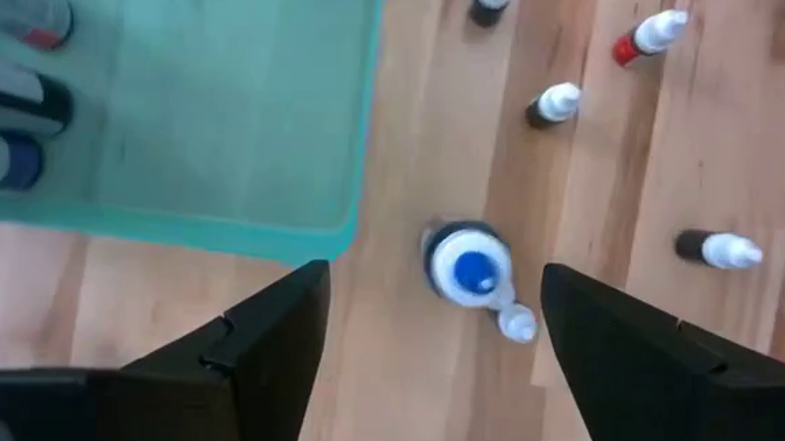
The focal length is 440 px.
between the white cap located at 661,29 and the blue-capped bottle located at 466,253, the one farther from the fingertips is the white cap.
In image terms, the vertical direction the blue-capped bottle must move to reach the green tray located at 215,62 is up.
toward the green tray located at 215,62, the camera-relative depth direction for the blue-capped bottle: farther
